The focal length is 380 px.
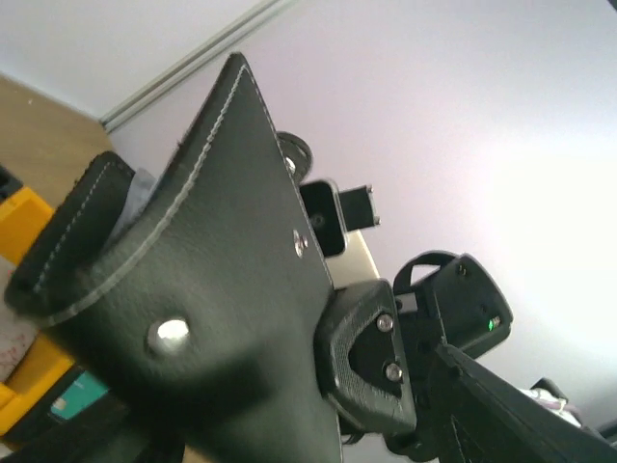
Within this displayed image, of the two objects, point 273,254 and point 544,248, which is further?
point 544,248

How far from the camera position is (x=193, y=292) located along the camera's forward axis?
0.06m

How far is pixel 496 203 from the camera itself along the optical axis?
27.85 inches

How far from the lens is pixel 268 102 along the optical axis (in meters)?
0.77

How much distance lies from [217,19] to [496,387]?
0.83 meters

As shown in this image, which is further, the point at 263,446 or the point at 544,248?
the point at 544,248

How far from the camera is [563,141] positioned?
27.52 inches

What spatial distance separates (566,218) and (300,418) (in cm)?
77.2

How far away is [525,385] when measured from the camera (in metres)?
0.69

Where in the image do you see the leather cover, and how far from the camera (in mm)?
(212, 270), 70 mm

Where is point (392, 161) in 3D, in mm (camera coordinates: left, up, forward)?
(-166, 143, 732)

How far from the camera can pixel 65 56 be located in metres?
0.62

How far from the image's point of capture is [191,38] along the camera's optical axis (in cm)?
73.9

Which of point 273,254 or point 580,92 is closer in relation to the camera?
point 273,254

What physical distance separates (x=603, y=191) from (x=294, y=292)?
805 millimetres

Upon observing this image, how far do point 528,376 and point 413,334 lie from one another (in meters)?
0.66

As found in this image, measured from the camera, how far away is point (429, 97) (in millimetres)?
728

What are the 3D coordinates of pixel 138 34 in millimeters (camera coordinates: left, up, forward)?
(300, 357, 665)
